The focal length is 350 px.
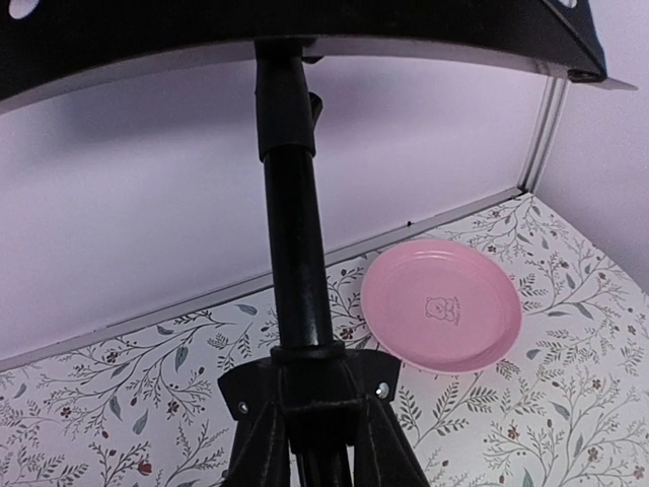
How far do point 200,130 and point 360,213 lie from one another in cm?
24.8

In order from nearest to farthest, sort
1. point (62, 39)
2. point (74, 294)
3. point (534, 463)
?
point (62, 39), point (534, 463), point (74, 294)

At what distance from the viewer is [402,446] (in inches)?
2.63

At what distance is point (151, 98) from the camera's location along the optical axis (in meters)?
0.269

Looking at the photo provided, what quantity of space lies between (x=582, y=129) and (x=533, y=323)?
0.371m

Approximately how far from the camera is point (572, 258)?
44.9 cm

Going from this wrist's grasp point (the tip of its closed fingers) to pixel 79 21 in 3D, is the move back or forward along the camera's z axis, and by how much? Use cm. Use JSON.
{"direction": "back", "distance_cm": 2.1}

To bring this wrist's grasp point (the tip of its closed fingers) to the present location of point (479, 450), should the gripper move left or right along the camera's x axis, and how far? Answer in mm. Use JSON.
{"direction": "right", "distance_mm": 153}

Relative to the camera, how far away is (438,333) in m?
0.368

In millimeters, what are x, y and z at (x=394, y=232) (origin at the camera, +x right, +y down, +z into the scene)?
(112, -9, 519)

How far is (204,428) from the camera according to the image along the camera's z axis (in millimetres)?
297

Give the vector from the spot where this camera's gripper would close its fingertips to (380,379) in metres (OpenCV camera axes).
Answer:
(0.021, -0.002, 0.021)

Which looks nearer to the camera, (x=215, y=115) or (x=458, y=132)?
(x=215, y=115)

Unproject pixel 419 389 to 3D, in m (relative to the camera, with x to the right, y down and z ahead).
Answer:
(0.101, 0.155, 0.325)

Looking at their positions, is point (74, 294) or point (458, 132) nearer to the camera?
point (74, 294)

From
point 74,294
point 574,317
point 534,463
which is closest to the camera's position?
point 534,463

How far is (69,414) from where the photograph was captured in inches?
11.36

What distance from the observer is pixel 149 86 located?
0.858 ft

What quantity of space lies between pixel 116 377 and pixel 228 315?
160 millimetres

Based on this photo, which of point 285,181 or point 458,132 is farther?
point 458,132

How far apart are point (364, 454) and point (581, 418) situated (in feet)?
1.229

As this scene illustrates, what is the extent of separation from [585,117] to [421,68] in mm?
353

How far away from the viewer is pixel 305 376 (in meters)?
0.092

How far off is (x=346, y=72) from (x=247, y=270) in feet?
0.890

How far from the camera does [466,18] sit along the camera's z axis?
0.316 ft

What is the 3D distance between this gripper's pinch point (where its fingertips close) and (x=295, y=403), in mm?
15

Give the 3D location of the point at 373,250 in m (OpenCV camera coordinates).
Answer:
(0.074, 0.016, 0.483)
